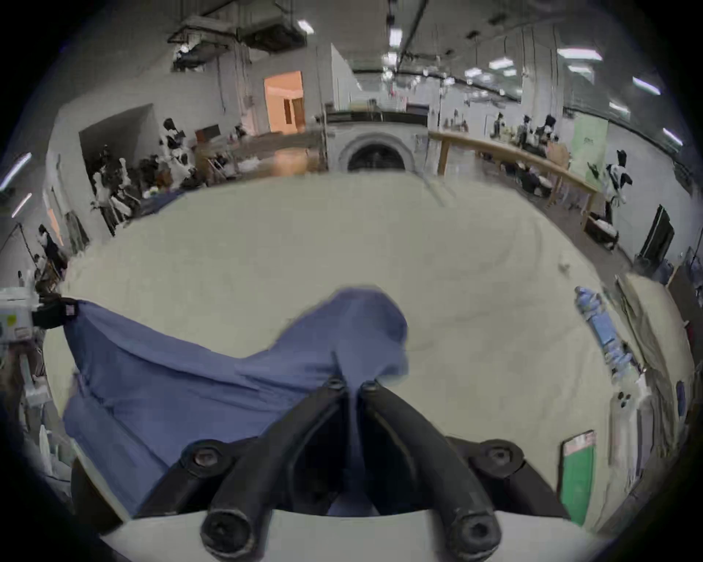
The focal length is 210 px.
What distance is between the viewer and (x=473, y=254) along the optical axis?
1.177 ft

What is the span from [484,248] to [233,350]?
18.76 inches

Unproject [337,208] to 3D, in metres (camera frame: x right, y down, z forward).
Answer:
(-0.037, -0.187, 0.511)

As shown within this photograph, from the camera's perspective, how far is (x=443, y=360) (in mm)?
218

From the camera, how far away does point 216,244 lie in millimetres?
420

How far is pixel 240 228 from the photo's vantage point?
46.5 cm

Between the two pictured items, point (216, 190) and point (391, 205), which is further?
point (216, 190)

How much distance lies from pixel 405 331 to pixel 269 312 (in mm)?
185

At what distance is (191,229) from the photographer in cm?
50.1

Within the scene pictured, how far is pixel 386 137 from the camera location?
971 millimetres

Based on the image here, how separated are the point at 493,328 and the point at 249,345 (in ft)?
1.079

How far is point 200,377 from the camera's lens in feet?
0.615

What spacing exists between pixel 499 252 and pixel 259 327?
46.6 centimetres

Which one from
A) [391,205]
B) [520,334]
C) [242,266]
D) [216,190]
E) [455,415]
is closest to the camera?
[455,415]

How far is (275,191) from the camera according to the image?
2.168ft

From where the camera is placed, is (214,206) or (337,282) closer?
(337,282)

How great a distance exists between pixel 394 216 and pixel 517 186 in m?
4.096

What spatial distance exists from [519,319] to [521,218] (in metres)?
0.461

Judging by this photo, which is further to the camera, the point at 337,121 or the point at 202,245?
the point at 337,121

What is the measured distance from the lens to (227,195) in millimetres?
700

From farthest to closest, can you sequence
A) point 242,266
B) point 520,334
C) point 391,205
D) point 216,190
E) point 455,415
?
point 216,190 → point 391,205 → point 242,266 → point 520,334 → point 455,415

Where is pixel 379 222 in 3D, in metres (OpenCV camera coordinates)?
(0.062, -0.132, 0.448)

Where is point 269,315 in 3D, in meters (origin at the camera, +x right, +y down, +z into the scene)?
(-0.114, 0.048, 0.273)
